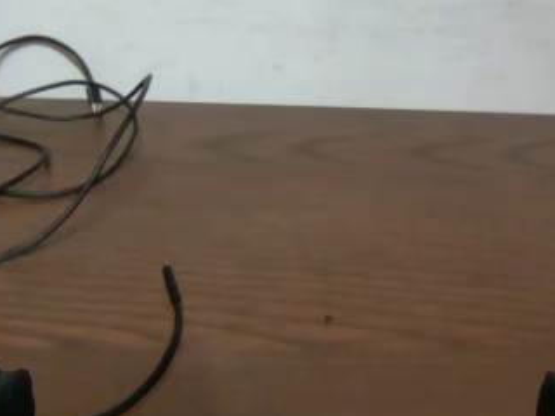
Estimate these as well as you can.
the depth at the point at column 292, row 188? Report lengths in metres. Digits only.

0.469

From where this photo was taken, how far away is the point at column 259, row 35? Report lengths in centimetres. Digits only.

57.0

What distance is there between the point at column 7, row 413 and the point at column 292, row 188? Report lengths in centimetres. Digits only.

37.8

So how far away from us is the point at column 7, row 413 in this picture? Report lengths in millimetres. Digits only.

99

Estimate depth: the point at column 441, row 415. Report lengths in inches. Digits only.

11.3

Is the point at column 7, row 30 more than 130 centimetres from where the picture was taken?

nope

